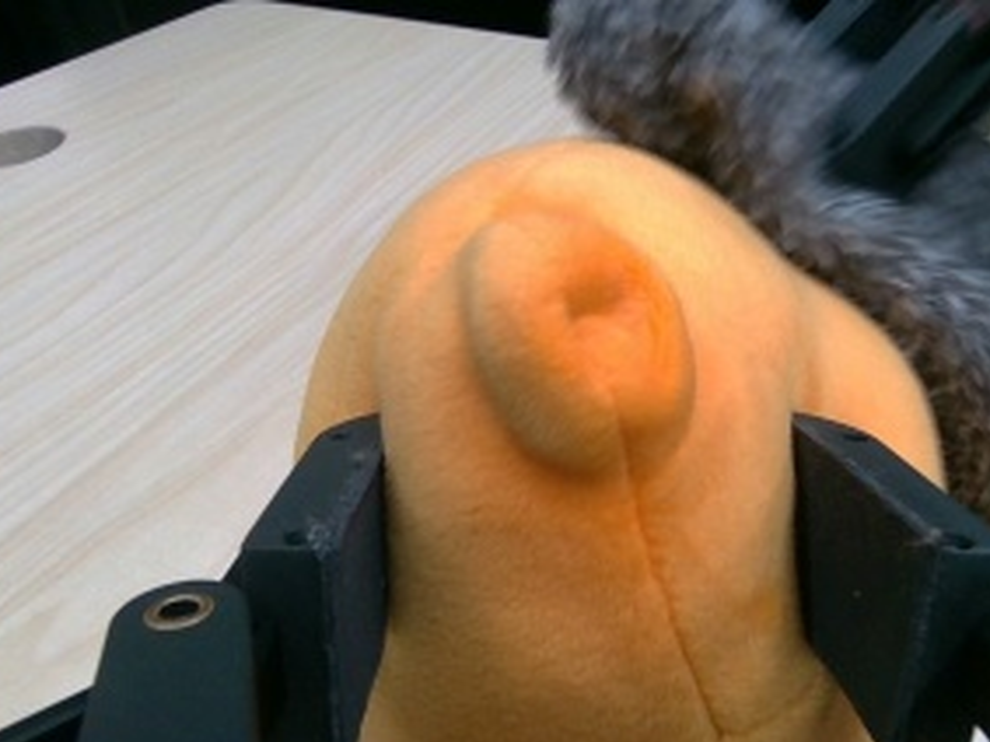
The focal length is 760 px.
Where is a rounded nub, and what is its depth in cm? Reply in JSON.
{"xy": [575, 323], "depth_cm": 7.7}
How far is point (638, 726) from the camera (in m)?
0.080
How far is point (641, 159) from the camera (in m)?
0.094
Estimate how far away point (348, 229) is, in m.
0.317
